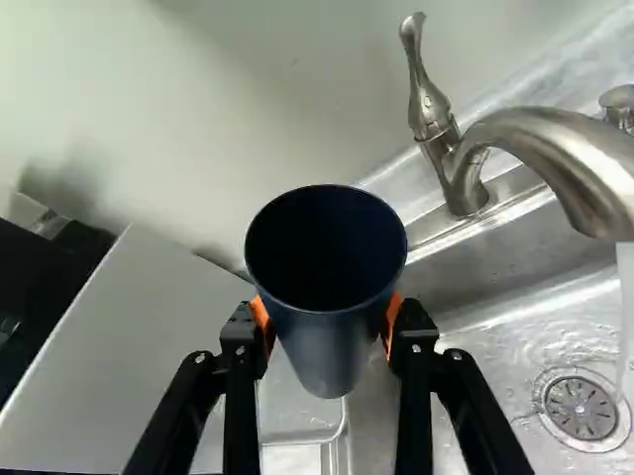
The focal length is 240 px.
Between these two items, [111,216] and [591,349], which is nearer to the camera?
[591,349]

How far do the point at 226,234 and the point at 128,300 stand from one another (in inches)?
8.98

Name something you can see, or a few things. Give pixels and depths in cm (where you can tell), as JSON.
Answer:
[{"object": "dark blue cup", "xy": [332, 346]}, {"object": "sink", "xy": [475, 346], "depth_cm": 44.5}]

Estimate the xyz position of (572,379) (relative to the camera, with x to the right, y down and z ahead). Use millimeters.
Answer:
(381, 204, 354)

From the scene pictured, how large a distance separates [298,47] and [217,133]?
17.7cm

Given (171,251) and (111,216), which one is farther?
(111,216)

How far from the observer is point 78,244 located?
373mm

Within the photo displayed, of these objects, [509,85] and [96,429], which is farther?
[509,85]

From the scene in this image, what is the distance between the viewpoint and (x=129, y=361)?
0.332 metres

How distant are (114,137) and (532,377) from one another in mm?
790

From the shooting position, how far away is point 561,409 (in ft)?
1.138

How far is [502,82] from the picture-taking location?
0.340 m

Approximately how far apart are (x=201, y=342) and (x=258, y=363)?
0.367m

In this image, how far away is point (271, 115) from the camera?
0.366 metres

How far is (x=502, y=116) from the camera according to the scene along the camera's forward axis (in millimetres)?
165

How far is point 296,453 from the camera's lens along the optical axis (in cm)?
34.2

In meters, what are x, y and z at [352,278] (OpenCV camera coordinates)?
(0.020, 0.024, 0.181)

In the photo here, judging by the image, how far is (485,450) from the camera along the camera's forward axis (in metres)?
0.083
